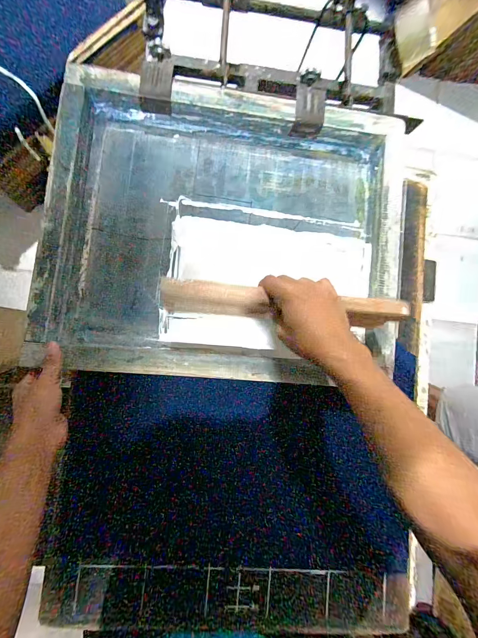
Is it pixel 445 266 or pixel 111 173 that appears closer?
pixel 111 173

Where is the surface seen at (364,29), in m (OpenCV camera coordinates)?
(0.231, -0.545, 0.572)

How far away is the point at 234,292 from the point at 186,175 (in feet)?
0.865

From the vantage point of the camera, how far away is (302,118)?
51.5 cm

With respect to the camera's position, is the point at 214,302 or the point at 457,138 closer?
the point at 214,302

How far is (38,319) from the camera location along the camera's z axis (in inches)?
16.42

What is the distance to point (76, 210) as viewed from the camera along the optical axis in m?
0.462

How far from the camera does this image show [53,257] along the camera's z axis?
423 mm

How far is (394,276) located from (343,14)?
49.6 centimetres

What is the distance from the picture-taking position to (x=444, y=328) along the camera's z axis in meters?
1.716

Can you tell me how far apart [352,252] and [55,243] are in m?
0.492

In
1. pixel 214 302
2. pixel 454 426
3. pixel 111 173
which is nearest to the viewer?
pixel 214 302

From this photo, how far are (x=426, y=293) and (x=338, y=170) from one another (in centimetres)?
28.2

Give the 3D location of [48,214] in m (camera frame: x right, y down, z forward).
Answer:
(-0.288, -0.157, 0.425)

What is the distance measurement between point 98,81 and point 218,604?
848mm

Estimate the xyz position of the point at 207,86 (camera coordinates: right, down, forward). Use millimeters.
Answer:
(-56, -387, 487)

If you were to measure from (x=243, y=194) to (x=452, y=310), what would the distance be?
5.335 ft

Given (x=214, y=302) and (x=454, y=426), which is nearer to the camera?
(x=214, y=302)

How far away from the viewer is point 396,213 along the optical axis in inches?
20.88

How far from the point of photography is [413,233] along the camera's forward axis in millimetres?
590

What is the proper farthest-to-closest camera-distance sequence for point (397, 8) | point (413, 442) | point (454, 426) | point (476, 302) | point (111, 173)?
point (476, 302), point (454, 426), point (397, 8), point (111, 173), point (413, 442)

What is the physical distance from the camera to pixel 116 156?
19.32 inches

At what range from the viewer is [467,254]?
5.321 ft
